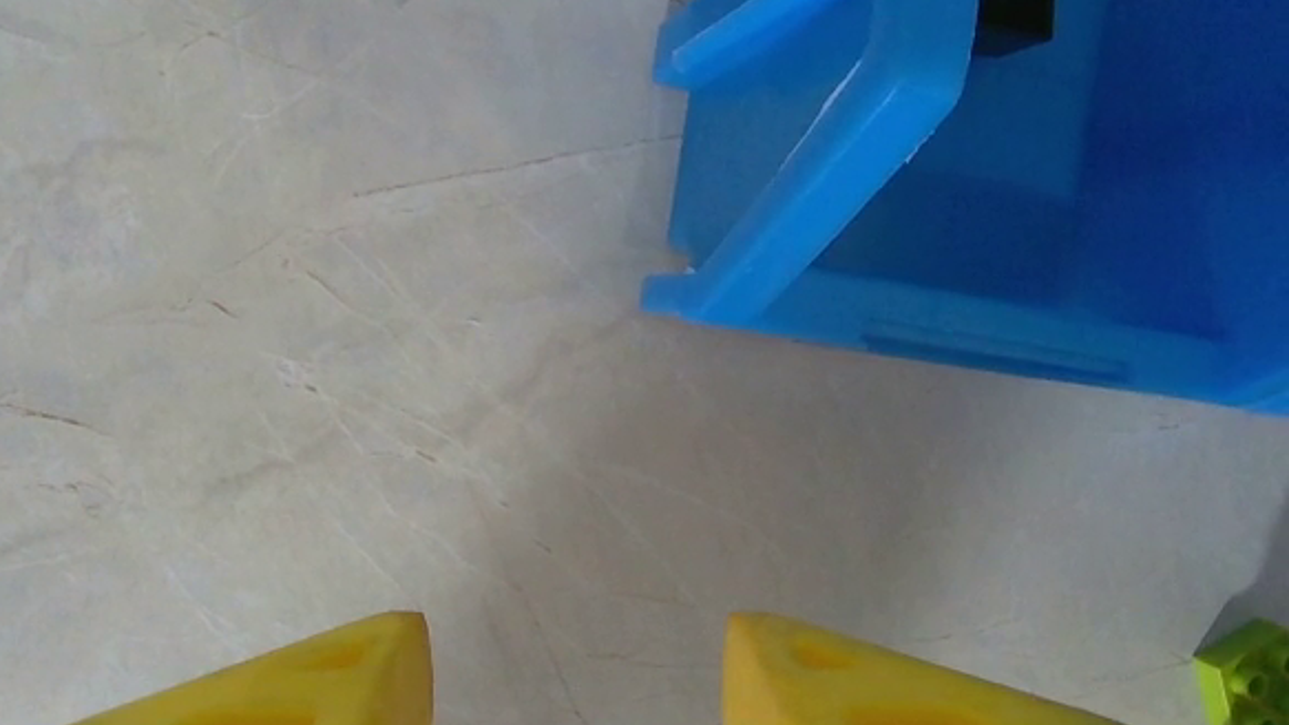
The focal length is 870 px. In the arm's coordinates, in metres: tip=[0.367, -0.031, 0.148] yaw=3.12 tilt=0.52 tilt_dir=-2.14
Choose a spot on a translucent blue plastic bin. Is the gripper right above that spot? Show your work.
Translucent blue plastic bin: at (1080, 224)
Where the gripper would land: (425, 469)
Gap right in the image ≈ 0.192 m
Gap up in the image ≈ 0.063 m
Image right, in the arm's axes = (cos(yaw), sin(yaw)) = (cos(3.12), sin(3.12)) = (-1.000, 0.022)
Image up, in the arm's axes = (-sin(yaw), cos(yaw)) = (-0.022, -1.000)
Move = gap right × image right + gap up × image up = 0.192 × (-1.000, 0.022) + 0.063 × (-0.022, -1.000) = (-0.193, -0.059) m
Target = tip + move = (0.367, -0.031) + (-0.193, -0.059) = (0.174, -0.090) m
Length of the move = √((-0.193)² + (-0.059)²) = 0.202 m
Lined up (within 0.02 m)? 0.202 ≥ 0.02, so no
